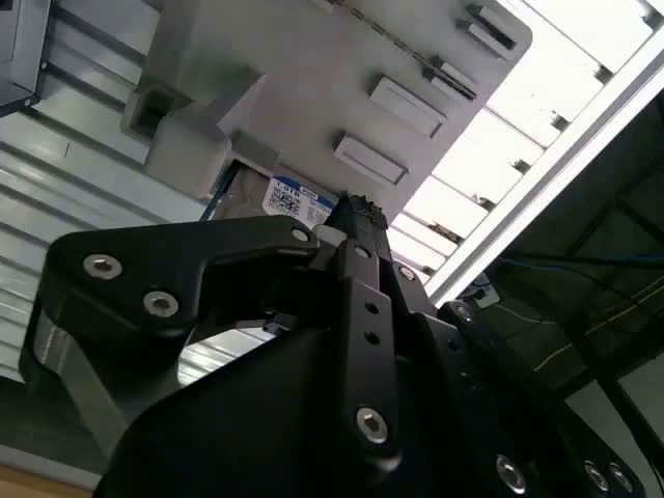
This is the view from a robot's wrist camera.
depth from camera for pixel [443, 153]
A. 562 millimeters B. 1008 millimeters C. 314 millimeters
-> C
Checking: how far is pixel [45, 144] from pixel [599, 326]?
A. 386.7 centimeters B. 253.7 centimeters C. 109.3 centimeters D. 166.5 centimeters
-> D
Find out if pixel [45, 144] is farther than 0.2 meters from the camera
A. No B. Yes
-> B
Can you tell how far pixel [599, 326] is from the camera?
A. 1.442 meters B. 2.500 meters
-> A
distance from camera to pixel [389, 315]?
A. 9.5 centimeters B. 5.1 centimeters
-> A
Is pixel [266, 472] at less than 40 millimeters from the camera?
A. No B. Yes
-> A
